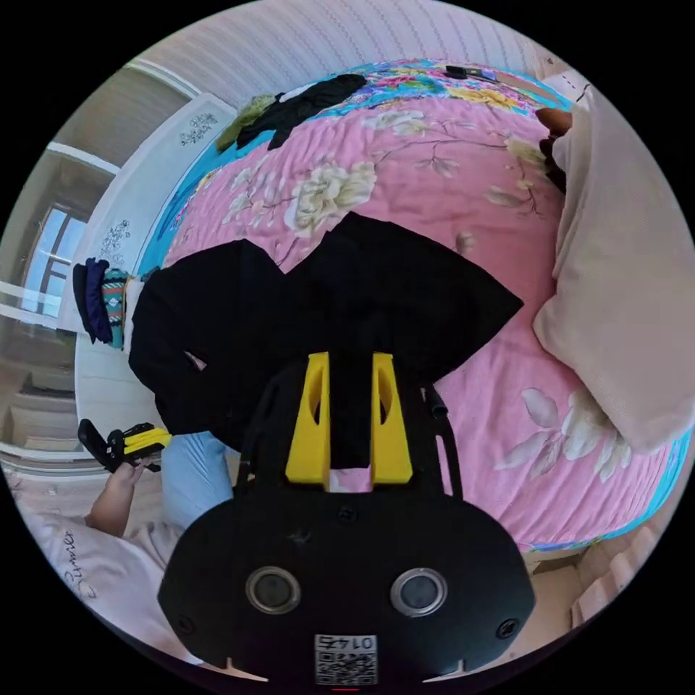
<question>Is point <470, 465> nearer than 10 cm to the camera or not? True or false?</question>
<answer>false</answer>
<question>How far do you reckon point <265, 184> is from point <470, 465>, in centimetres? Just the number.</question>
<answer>69.1</answer>
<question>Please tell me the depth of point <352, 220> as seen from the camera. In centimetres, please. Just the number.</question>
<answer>26.9</answer>
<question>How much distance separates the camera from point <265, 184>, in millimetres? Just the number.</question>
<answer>396</answer>
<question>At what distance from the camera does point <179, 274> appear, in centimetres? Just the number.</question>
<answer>43.5</answer>
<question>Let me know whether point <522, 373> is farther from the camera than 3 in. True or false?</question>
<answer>true</answer>
